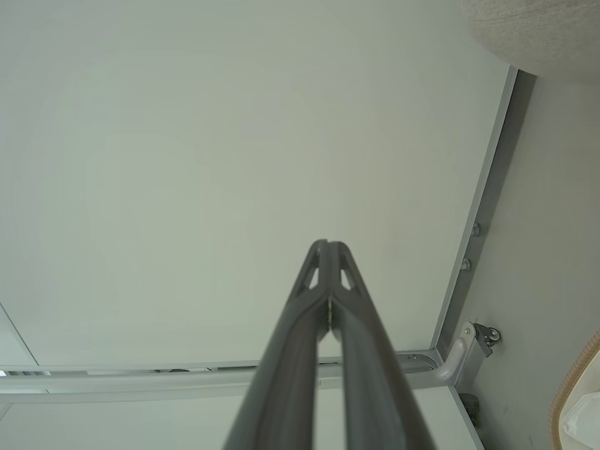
Please report the distance between the lens and pixel (388, 62).
54.3 centimeters
Pixel (417, 26) — depth?
51.5 centimeters
Find which of pixel (153, 108) and pixel (26, 334) lies farther from the camera.
Pixel (26, 334)
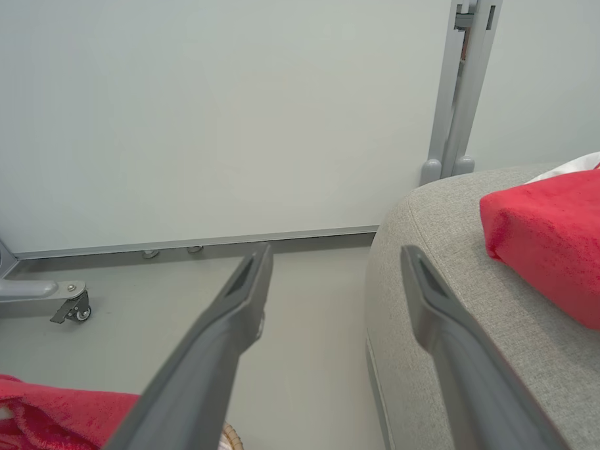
Please report the distance between the lens and pixel (185, 125).
58.7 centimeters
Pixel (589, 329) — depth?
18.6 centimeters
Find which of pixel (501, 175) and pixel (306, 196) lies farther from the camera.
Pixel (306, 196)
